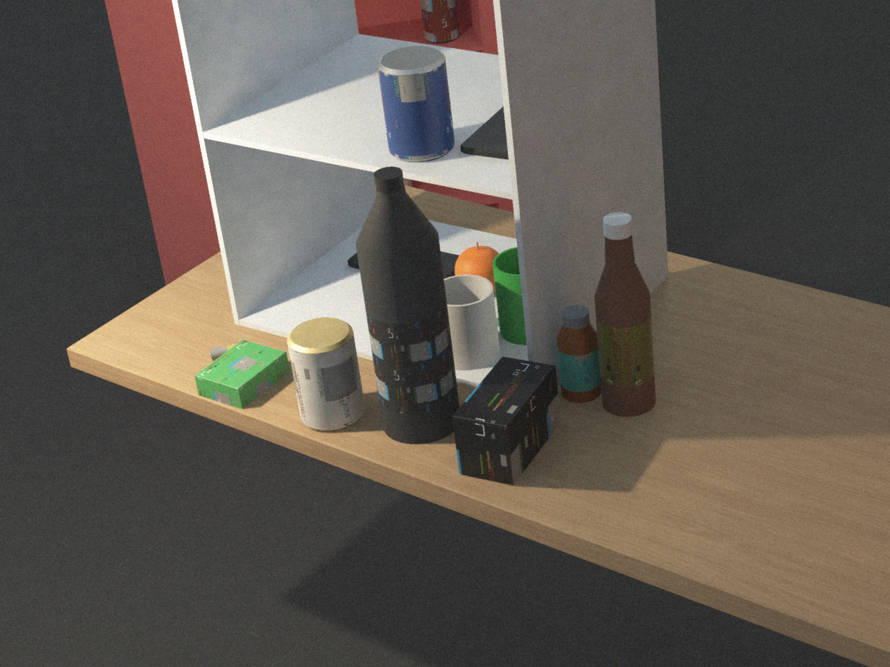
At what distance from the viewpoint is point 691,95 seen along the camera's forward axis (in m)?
4.171

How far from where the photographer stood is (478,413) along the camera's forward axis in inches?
74.15

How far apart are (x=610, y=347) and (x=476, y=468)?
196 mm

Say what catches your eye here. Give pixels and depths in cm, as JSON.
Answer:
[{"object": "mug", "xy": [472, 321], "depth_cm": 205.5}]

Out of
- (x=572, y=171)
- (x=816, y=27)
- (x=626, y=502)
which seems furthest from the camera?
(x=816, y=27)

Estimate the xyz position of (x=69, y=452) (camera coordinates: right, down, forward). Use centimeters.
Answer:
(-65.9, 20.9, 316.2)

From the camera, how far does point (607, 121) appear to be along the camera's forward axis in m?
2.021

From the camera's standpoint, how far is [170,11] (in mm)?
3048

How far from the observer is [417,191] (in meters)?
2.517

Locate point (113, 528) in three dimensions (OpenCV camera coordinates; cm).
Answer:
(-54.3, 31.9, 295.5)

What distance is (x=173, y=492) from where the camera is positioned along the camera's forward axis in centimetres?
302.4

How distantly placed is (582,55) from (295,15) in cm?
43.9

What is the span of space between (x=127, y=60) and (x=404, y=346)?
1.449 m

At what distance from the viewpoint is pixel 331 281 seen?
2304 millimetres

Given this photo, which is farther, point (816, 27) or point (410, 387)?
point (816, 27)

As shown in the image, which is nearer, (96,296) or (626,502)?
(626,502)

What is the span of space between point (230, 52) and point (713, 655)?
3.577ft

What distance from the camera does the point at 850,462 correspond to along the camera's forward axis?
1869 mm
